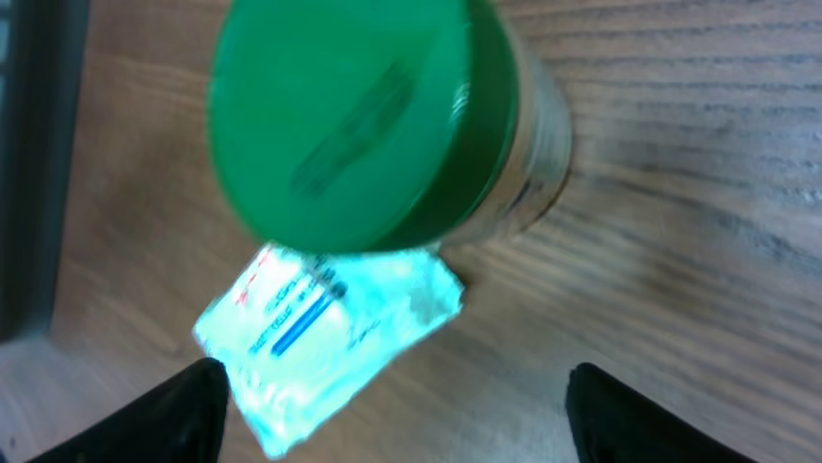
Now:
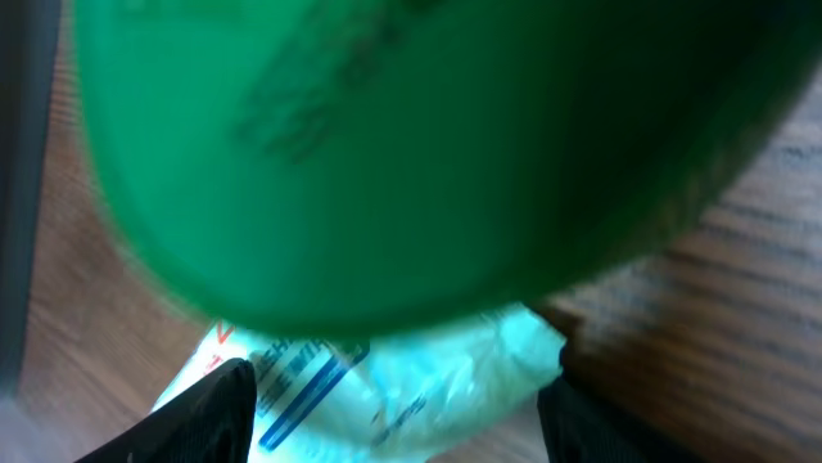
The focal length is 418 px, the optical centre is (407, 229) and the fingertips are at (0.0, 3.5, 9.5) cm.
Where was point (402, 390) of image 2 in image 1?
[366, 313]
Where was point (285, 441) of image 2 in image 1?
[289, 348]
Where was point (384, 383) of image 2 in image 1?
[356, 308]
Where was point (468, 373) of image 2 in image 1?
[407, 306]
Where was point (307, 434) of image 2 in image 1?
[304, 342]
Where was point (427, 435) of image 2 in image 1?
[380, 343]
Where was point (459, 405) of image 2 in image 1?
[400, 325]
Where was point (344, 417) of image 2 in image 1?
[328, 331]
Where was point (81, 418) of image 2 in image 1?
[113, 353]
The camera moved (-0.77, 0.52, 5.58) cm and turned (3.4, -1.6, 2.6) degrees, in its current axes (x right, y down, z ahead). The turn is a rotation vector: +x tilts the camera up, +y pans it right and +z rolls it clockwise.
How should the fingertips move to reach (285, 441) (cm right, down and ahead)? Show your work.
Same point in image 1: (289, 348)
Lens distortion: small
With the camera's turn undone = (289, 348) rotated by (-3.4, 1.6, -2.6) degrees = (305, 379)
Shift in y = 379 - 441 = -62 px
Pixels from centre = 379 - 229 = 150 px
Depth = (focal length * move down - pixels from centre * move ahead) / shift = (418 * 0.52 - 150 * 5.58) / (-62) = (217.36 - 837) / (-62) = -619.64 / (-62) = 10.0 cm
Right of the camera = (x - centre x) * depth / focal length = (285 - 407) * 10.0 / 418 = -2.9 cm
Down from the camera = (y - centre y) * depth / focal length = (441 - 229) * 10.0 / 418 = 5.1 cm
Offset = (right, down, depth) - fingertips = (-2.9, 5.1, 10.0) - (0.0, 3.5, 9.5) = (-2.9, 1.6, 0.5) cm
Between the fingers? maybe
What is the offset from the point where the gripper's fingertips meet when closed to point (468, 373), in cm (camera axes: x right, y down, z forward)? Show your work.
Same point in image 1: (407, 306)
Lens distortion: small
With the camera's turn undone = (407, 306) rotated by (-3.4, 1.6, -2.6) degrees = (423, 332)
Shift in x = 423 - 468 = -45 px
Pixels from centre = 423 - 407 = 16 px
Depth = (focal length * move right - pixels from centre * move ahead) / shift = (418 * (-0.77) - 16 * 5.58) / (-45) = (-321.86 - 89.28) / (-45) = -411.14 / (-45) = 9.1 cm
Right of the camera = (x - centre x) * depth / focal length = (468 - 407) * 9.1 / 418 = 1.3 cm
Down from the camera = (y - centre y) * depth / focal length = (373 - 229) * 9.1 / 418 = 3.1 cm
Offset = (right, down, depth) - fingertips = (1.3, 3.1, 9.1) - (0.0, 3.5, 9.5) = (1.3, -0.4, -0.4) cm
Between the fingers? yes
